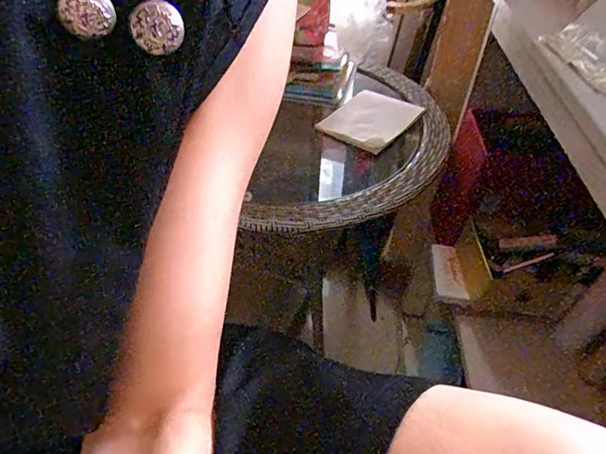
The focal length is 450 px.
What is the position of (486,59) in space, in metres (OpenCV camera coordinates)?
(0.261, -0.238, 0.647)

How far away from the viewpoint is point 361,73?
0.946m

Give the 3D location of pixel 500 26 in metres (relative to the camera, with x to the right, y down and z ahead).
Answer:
(0.254, -0.259, 0.585)

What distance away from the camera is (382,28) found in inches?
48.07

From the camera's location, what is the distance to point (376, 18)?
1.225m

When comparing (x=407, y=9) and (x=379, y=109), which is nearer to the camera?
(x=379, y=109)

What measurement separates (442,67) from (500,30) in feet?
0.682

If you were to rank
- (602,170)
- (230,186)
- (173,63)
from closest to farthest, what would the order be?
(173,63) < (230,186) < (602,170)

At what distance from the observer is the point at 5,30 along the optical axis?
20.0 centimetres

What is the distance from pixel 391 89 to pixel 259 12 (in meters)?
0.743

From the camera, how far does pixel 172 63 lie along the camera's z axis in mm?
200

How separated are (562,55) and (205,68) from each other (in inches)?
16.06

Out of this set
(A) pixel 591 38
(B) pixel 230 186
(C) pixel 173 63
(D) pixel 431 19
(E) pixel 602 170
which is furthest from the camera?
(D) pixel 431 19

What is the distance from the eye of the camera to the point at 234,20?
19.3 centimetres

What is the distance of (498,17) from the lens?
1.953 feet

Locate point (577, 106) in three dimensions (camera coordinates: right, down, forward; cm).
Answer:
(22.8, -10.0, 37.7)

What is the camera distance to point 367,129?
0.749m

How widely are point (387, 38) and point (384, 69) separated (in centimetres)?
35.9

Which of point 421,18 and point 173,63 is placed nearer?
point 173,63

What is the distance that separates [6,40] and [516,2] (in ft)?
1.827

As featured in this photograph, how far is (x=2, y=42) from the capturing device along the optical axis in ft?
0.663

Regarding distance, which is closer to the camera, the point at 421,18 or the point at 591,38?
the point at 591,38

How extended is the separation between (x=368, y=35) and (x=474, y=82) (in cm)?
66.1
